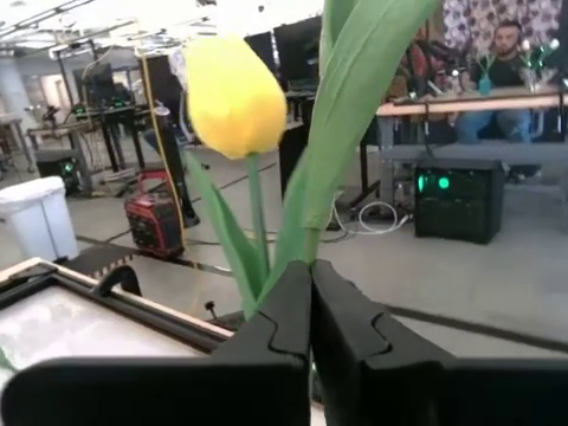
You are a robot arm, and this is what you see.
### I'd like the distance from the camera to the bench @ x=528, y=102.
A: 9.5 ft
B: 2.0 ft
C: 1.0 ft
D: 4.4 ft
A

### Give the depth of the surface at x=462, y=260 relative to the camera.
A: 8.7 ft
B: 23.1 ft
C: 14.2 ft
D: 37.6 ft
A

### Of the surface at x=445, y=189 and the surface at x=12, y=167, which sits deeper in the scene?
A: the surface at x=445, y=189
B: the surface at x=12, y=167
B

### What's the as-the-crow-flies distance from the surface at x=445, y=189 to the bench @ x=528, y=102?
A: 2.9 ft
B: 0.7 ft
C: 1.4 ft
A

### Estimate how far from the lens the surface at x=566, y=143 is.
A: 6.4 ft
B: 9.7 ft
B

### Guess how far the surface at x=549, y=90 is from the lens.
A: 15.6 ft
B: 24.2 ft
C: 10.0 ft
C

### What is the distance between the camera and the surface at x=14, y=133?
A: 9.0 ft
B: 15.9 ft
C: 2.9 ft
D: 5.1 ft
B

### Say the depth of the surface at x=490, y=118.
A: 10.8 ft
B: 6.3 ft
A

